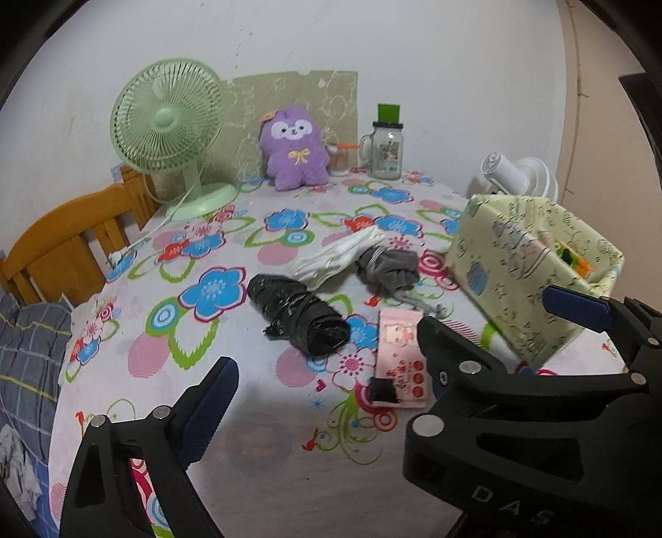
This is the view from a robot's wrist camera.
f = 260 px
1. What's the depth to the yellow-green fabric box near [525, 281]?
164 mm
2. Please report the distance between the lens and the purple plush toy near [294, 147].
466 mm
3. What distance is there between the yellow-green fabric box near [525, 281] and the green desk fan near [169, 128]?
502 mm
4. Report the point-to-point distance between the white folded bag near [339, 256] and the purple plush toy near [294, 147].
377 mm
